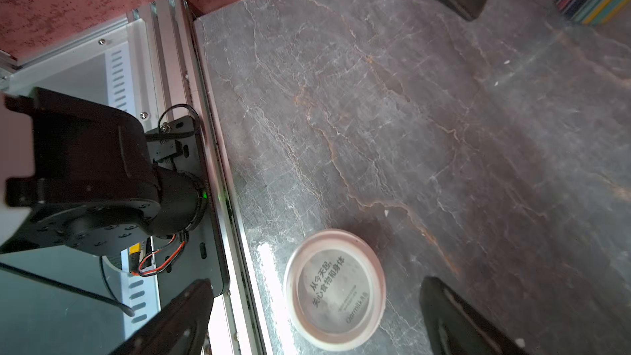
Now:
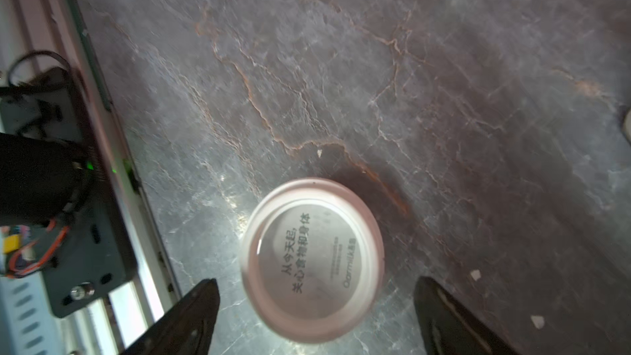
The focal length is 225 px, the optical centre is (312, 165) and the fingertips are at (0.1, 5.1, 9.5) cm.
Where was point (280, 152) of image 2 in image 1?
[354, 206]
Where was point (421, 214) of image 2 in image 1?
[472, 279]
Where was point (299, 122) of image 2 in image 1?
[371, 184]
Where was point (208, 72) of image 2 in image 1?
[301, 135]
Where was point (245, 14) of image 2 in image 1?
[333, 94]
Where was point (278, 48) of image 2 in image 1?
[358, 123]
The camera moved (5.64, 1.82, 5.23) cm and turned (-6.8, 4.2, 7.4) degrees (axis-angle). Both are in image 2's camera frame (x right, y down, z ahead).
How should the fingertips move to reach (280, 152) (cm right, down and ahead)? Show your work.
In image 1: (354, 206)
Lens distortion: small
Without the rotation = (354, 206) rotated by (6.8, -4.2, -7.4) degrees = (340, 174)
Shift in x = 340 − 280 = 60 px
Pixels from centre = 340 − 312 = 28 px
Depth = (focal length × move right − pixels from centre × move ahead) / shift = (225 × 5.64 − 28 × 5.23) / 60 = (1269 − 146.44) / 60 = 1122.56 / 60 = 18.7 cm
Right of the camera = (x − centre x) × depth / focal length = (280 − 312) × 18.7 / 225 = -2.7 cm
Down from the camera = (y − centre y) × depth / focal length = (152 − 165) × 18.7 / 225 = -1.1 cm
From the fingertips = (right, down, depth) − fingertips = (-2.7, -1.1, 18.7) − (0.1, 5.1, 9.5) = (-2.8, -6.2, 9.2) cm
Between the fingers? no
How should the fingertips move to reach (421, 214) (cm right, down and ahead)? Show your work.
In image 1: (472, 279)
Lens distortion: small
Without the rotation = (472, 279) rotated by (6.8, -4.2, -7.4) degrees = (452, 225)
Shift in x = 452 − 421 = 31 px
Pixels from centre = 452 − 312 = 140 px
Depth = (focal length × move right − pixels from centre × move ahead) / shift = (225 × 5.64 − 140 × 5.23) / 31 = (1269 − 732.2) / 31 = 536.8 / 31 = 17.3 cm
Right of the camera ≈ 8.4 cm
Down from the camera ≈ 3.6 cm
From the fingertips = (right, down, depth) − fingertips = (8.4, 3.6, 17.3) − (0.1, 5.1, 9.5) = (8.3, -1.5, 7.8) cm
Between the fingers? no
